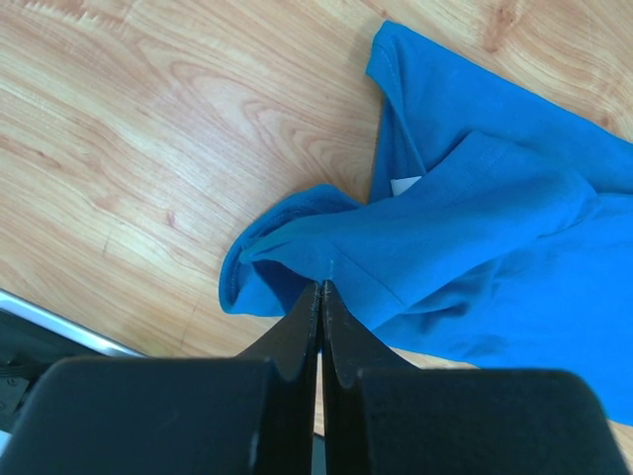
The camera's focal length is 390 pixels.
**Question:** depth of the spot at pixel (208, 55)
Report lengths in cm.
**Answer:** 20.8 centimeters.

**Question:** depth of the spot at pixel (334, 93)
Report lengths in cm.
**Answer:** 21.9 centimeters.

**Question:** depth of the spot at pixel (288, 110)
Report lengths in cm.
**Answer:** 21.9 centimeters.

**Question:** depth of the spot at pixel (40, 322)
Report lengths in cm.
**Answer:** 23.4 centimeters.

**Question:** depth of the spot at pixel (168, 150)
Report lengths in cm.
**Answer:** 21.8 centimeters.

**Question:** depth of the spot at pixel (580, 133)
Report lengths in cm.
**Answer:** 23.2 centimeters.

